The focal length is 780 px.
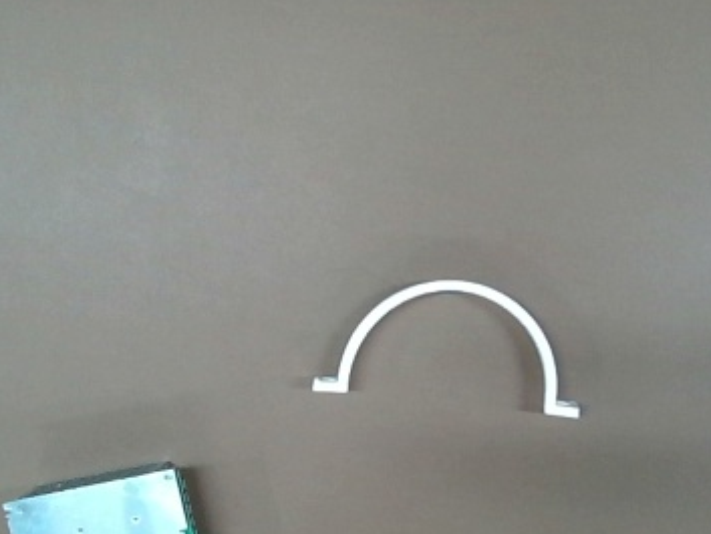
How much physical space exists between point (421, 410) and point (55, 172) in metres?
0.331

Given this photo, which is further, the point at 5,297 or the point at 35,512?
the point at 5,297

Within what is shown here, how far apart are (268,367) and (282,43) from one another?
24.3cm

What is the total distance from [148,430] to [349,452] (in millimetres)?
156

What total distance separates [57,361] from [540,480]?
0.384 m

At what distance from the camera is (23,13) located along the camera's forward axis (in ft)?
1.984

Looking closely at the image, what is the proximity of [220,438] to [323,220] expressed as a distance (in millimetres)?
185

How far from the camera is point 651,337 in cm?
58.6

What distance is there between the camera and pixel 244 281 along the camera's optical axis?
599mm

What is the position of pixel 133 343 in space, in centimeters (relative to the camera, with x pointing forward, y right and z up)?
(60.2, -16.9, -5.9)

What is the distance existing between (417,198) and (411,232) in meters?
0.026

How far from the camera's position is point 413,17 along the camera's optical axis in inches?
23.36

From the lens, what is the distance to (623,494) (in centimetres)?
58.7

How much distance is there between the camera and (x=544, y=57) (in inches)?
23.21

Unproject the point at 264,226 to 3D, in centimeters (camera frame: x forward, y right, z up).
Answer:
(59.8, -6.8, 2.9)

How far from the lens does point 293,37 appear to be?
597 mm

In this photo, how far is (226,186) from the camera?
1.965 feet

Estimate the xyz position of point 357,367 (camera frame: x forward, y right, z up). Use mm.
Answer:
(595, 2, -78)

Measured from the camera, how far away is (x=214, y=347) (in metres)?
0.600
